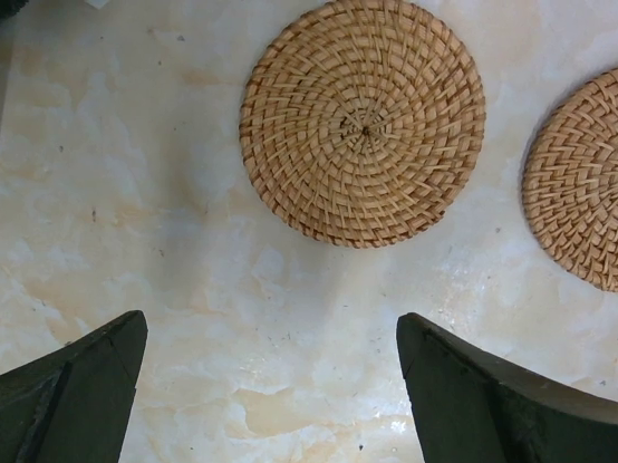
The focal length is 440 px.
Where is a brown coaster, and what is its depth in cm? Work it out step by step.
Position in the image: (364, 116)
Edges: (240, 123), (483, 123)
Apparent span = 483 - 240 = 243 px
True span ≈ 10.6 cm
Depth = focal length · true span / apparent span = 440 · 10.6 / 243 = 19.2 cm
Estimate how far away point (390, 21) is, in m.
0.182
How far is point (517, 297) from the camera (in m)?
0.207
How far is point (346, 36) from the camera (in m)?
0.185
